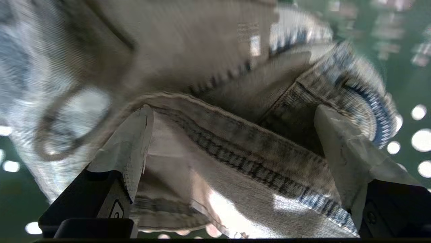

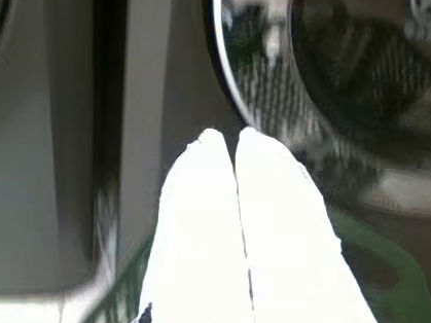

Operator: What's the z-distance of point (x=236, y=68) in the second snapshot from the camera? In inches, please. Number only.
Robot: 24.4
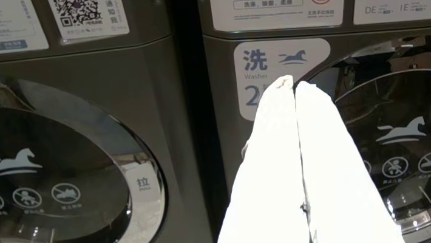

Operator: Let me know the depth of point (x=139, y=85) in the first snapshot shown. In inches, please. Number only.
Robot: 5.2
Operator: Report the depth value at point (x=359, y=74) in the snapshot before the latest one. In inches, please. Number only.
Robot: 25.2
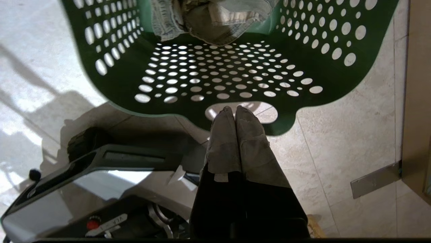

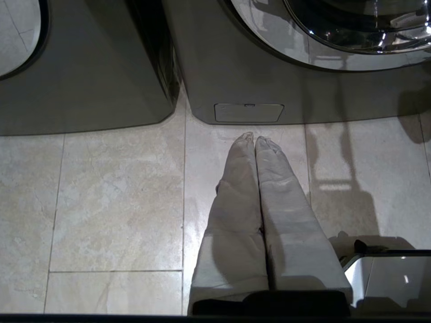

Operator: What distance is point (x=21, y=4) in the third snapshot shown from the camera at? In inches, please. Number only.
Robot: 22.8
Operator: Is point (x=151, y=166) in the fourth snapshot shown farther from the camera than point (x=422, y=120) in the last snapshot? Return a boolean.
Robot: false
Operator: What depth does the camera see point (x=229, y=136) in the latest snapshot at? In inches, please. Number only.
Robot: 32.4
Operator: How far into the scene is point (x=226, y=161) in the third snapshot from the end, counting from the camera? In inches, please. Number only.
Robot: 31.1
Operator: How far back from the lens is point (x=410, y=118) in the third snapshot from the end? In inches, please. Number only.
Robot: 27.7
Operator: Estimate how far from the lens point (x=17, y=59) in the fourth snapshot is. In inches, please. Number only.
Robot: 19.8
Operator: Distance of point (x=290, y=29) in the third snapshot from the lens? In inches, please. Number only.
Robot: 23.2
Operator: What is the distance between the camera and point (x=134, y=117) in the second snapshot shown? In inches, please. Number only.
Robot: 27.5
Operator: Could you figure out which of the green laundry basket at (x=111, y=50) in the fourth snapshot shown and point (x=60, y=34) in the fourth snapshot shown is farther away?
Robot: point (x=60, y=34) in the fourth snapshot shown
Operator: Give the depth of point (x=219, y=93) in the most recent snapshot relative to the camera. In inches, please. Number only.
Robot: 24.9
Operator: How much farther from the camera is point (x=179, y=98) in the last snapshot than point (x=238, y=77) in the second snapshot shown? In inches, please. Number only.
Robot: 8.7
